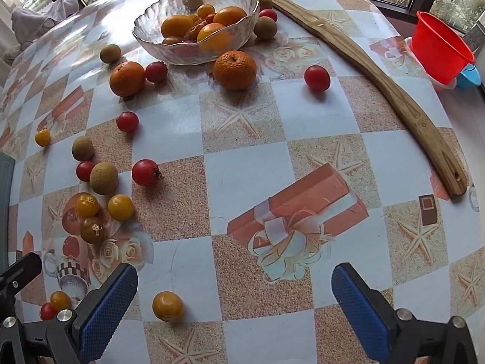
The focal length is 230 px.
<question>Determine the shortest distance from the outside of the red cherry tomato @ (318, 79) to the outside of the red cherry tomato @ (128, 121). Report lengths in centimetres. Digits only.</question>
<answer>15</answer>
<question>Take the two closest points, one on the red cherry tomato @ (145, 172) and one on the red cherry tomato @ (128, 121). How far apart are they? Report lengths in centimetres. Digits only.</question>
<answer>4</answer>
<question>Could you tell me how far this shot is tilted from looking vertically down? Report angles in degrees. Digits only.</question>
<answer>18</answer>
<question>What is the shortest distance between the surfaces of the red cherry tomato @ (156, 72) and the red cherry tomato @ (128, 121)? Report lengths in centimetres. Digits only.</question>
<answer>4</answer>
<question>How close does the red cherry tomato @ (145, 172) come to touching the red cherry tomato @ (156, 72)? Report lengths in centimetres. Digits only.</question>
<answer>9</answer>
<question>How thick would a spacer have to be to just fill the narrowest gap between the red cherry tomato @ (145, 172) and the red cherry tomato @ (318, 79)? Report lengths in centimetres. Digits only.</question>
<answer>14</answer>
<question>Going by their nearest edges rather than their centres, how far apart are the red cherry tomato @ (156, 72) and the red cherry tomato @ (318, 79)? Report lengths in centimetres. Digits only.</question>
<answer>13</answer>
